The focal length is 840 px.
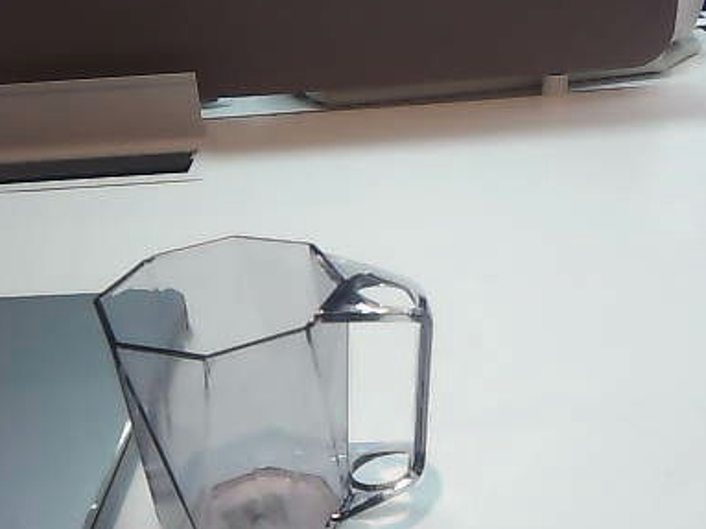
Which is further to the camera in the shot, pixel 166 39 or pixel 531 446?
pixel 166 39

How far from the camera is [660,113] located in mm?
712

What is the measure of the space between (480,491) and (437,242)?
0.224m

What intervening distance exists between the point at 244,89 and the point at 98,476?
49.8 centimetres

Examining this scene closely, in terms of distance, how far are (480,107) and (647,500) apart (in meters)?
0.504

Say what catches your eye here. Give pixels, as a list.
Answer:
- water cup (266, 415)

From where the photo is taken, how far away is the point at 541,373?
1.289 ft

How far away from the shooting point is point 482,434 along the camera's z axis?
356 millimetres

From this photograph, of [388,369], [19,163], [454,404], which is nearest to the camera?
[454,404]

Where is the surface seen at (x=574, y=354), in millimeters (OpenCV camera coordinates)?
(108, 44, 403)

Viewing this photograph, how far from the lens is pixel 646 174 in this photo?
1.963 ft

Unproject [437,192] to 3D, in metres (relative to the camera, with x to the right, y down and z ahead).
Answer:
(0.060, -0.051, 0.598)

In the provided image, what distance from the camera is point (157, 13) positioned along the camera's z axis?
0.729m

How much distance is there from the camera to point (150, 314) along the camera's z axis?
0.959ft

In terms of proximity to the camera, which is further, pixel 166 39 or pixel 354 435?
pixel 166 39

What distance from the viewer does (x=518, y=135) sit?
0.689 metres

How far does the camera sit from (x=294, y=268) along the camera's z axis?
305 millimetres

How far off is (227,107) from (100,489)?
0.549m
